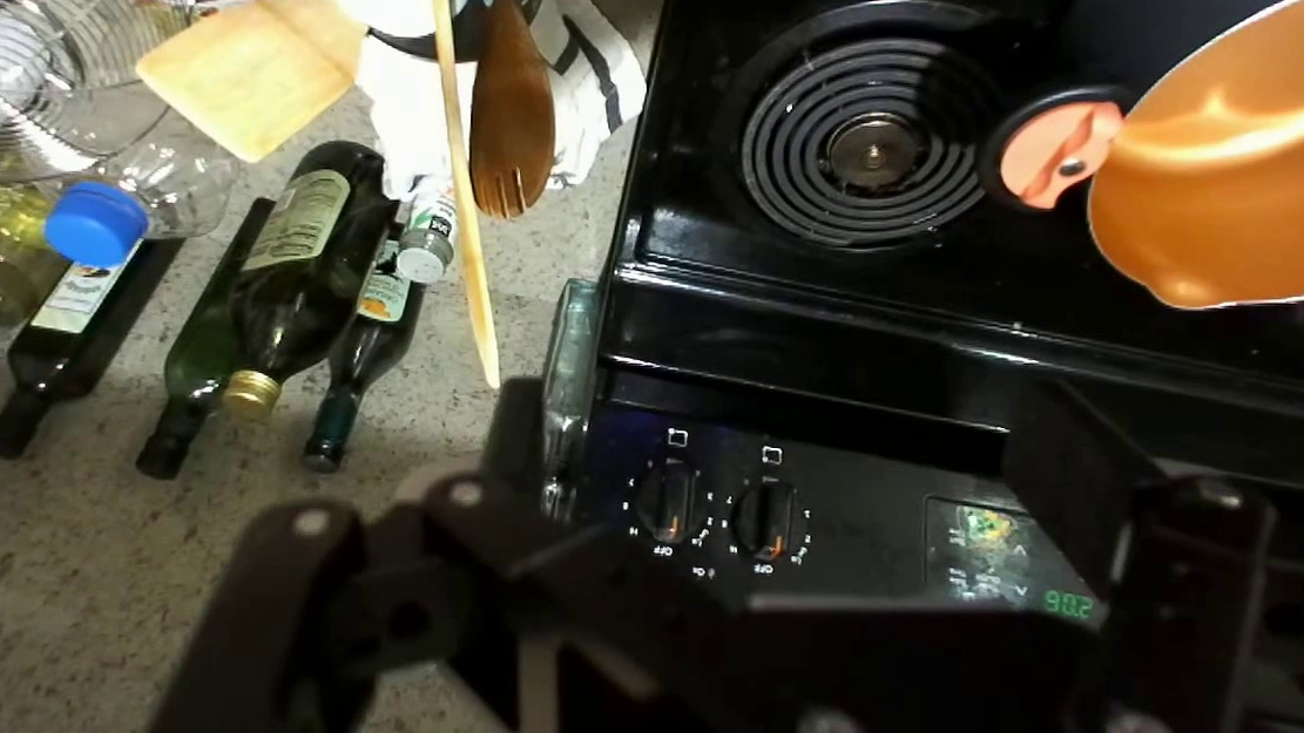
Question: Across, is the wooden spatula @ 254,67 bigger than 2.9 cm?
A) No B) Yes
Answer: B)

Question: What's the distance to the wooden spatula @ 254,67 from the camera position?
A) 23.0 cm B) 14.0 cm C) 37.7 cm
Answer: C)

